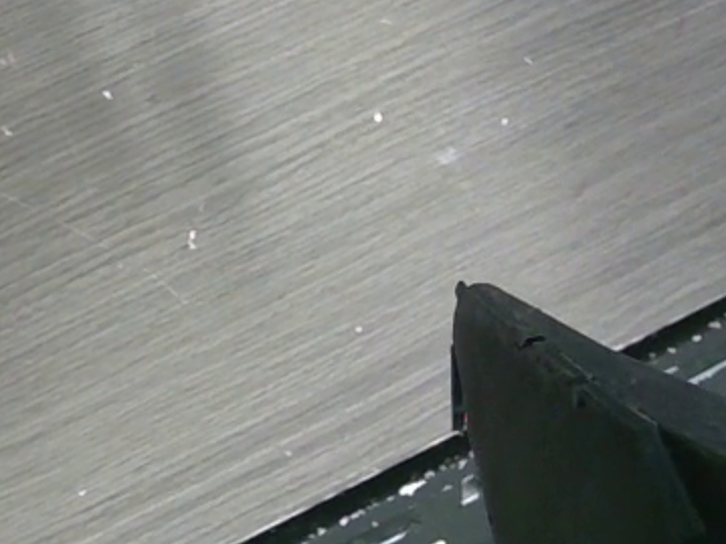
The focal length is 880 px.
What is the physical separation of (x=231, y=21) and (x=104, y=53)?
44 millimetres

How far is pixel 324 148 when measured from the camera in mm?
306

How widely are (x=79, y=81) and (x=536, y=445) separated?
0.207 metres

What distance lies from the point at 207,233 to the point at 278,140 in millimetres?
40

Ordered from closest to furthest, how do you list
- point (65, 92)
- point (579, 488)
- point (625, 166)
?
point (579, 488) < point (65, 92) < point (625, 166)

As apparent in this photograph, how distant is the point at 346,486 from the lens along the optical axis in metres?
0.343

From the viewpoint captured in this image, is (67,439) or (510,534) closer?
(510,534)

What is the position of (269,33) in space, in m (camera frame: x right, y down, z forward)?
(-0.032, -0.080, 0.289)

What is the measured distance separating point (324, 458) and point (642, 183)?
16.2 cm

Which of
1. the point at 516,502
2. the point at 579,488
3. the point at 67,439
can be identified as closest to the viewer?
the point at 579,488

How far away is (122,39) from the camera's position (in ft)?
0.891

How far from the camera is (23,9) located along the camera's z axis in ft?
0.846

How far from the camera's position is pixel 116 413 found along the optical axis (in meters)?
0.303

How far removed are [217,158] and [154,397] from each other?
0.087m

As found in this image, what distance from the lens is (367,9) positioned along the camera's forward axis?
29.9cm

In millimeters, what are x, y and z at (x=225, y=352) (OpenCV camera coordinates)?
(-50, 29, 312)

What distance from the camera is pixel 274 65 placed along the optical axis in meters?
0.292

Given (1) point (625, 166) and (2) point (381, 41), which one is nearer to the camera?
(2) point (381, 41)

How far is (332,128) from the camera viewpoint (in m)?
0.305

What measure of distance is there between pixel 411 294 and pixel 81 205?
12.6 centimetres

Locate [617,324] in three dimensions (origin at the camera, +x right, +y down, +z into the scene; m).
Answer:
(0.099, 0.020, 0.369)

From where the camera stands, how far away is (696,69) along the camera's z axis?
35.3 centimetres

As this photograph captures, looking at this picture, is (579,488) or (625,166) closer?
(579,488)
